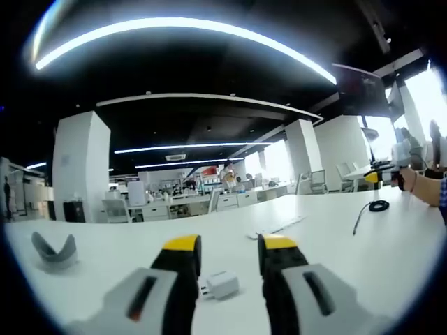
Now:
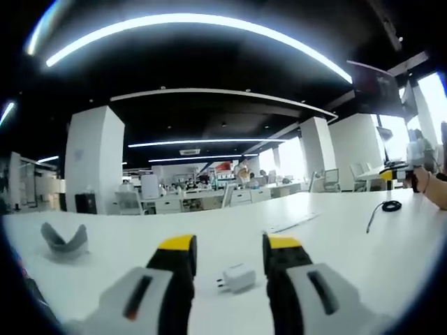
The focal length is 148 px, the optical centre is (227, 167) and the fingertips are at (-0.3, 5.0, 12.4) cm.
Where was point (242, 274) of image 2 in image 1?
[224, 282]
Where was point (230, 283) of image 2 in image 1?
[213, 290]
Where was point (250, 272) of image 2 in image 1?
[231, 280]
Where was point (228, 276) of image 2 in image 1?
[211, 284]
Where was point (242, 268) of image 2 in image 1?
[225, 276]
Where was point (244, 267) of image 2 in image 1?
[227, 275]
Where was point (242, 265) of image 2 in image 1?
[224, 273]
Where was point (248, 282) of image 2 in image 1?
[231, 289]
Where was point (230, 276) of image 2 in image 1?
[213, 284]
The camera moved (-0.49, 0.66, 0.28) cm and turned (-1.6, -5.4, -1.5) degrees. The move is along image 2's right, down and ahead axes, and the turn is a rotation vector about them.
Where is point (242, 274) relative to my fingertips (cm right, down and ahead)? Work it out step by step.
Match in image 1: (224, 282)
Lens distortion: too large to triangulate
Depth ≈ 18.7 cm
Right of the camera ≈ 2.5 cm
Down from the camera ≈ 17.0 cm
From the fingertips = (right, down, depth) − fingertips = (2.5, 17.0, 18.7) − (-0.3, 5.0, 12.4) = (2.8, 12.0, 6.3) cm
Would the fingertips close on that exact spot? no
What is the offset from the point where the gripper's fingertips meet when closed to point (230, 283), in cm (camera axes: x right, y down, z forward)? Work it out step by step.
Match in image 1: (213, 290)
Lens distortion: too large to triangulate
Depth ≈ 17.7 cm
Right of the camera ≈ 0.5 cm
Down from the camera ≈ 17.9 cm
From the fingertips = (right, down, depth) − fingertips = (0.5, 17.9, 17.7) − (-0.3, 5.0, 12.4) = (0.8, 12.9, 5.3) cm
Would the fingertips close on that exact spot? no
